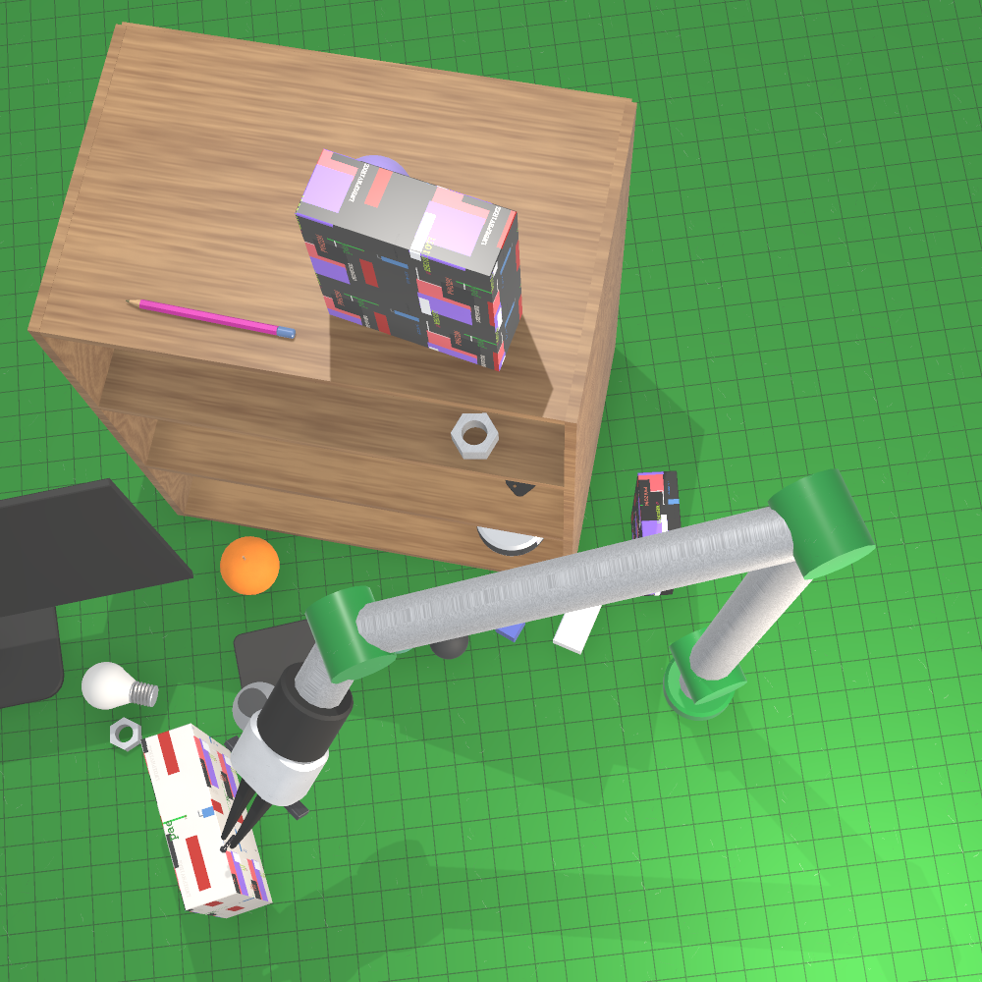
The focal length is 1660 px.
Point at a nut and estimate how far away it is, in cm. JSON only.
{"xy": [469, 423], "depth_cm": 155.6}
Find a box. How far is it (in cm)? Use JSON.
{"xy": [198, 822], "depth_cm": 165.2}
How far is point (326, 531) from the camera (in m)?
1.942
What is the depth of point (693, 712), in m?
1.841
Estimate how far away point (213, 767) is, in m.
1.732
